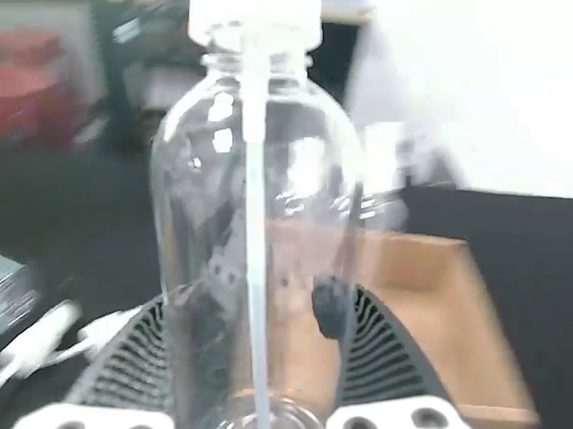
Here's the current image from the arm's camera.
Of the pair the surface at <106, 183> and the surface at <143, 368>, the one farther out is the surface at <106, 183>.
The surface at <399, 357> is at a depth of 0.121 metres.
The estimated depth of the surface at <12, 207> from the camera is 0.397 metres.
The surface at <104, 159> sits 0.469 metres from the camera.
